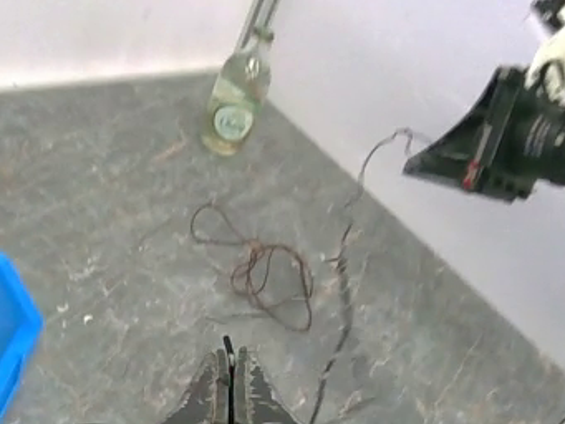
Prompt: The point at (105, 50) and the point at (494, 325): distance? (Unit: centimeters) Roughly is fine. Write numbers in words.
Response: sixty-four centimetres

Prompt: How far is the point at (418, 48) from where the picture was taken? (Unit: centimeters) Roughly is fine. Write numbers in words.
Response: ninety-two centimetres

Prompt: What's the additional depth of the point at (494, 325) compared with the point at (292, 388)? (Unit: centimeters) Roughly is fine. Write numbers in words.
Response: twenty-one centimetres

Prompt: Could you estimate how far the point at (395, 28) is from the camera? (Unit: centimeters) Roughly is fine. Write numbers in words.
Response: ninety-four centimetres

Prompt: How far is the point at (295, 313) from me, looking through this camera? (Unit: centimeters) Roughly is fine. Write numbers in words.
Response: seventy centimetres

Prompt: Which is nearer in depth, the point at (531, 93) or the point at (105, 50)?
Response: the point at (531, 93)

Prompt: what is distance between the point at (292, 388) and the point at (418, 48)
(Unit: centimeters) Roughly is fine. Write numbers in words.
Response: fifty-two centimetres

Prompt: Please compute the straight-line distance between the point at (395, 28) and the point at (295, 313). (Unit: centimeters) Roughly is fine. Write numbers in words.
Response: forty-five centimetres

